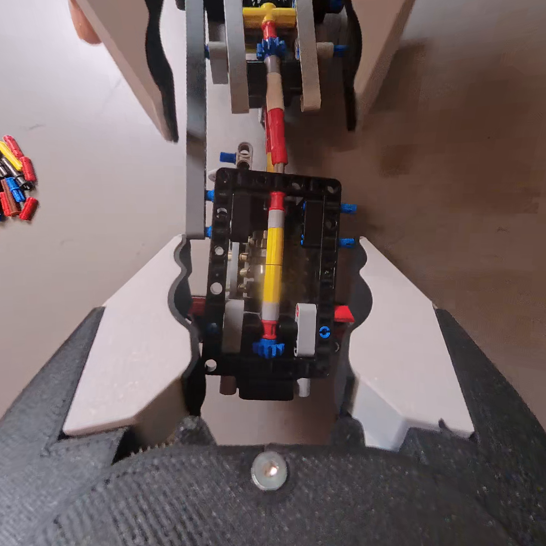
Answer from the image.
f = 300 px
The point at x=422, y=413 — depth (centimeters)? about 6.4cm
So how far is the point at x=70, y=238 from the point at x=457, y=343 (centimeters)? about 21.9cm
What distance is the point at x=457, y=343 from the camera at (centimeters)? about 8.0cm
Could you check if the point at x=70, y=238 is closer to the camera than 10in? yes
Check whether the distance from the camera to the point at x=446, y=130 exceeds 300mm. no
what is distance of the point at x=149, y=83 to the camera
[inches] about 3.9in
